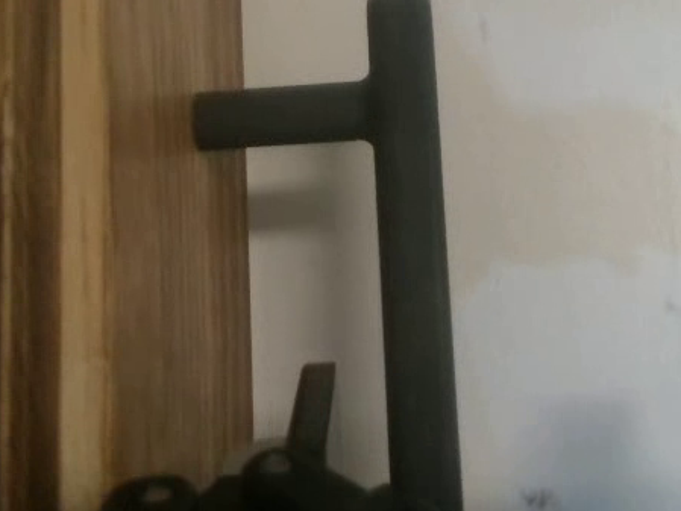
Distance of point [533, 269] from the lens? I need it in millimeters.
That's 255 millimeters.

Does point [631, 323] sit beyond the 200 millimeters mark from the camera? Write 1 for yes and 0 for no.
1

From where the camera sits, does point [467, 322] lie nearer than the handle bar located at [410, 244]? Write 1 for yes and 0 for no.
0

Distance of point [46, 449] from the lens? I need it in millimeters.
Approximately 135 millimeters.

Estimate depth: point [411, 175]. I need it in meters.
Roughly 0.194 meters.

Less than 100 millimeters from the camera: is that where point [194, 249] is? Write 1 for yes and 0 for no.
0

